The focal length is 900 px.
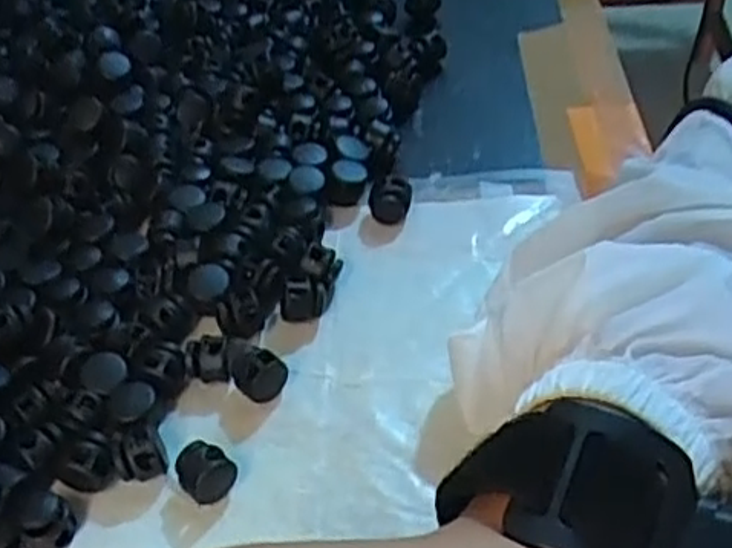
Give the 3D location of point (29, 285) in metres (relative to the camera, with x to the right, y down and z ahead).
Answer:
(-0.126, 0.004, 0.331)

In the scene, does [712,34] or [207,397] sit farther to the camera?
[712,34]

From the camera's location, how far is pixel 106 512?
0.914 ft

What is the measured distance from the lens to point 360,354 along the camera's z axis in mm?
319

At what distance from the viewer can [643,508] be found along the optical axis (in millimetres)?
194

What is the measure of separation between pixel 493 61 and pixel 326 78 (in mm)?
114

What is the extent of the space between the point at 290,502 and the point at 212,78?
228 millimetres

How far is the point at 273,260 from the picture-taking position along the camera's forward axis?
335 mm

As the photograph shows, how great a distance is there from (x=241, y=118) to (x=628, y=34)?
4.878 feet

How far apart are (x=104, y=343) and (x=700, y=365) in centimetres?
19.5

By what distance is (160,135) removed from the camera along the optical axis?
0.40 metres

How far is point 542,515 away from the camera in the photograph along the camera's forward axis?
190 mm

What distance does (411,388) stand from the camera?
309mm

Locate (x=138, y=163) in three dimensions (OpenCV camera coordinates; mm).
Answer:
(-96, -47, 375)

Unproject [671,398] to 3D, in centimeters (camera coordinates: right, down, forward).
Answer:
(7.4, 3.0, 22.3)

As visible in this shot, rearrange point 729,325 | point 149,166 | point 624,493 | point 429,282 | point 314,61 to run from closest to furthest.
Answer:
point 624,493 < point 729,325 < point 429,282 < point 149,166 < point 314,61

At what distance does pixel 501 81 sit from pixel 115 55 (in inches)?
7.42

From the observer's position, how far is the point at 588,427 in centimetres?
19.9

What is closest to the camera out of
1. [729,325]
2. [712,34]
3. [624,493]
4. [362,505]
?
[624,493]

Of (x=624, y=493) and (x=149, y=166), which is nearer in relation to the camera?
(x=624, y=493)

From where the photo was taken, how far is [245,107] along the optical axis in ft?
1.30

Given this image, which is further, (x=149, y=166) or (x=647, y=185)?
(x=149, y=166)
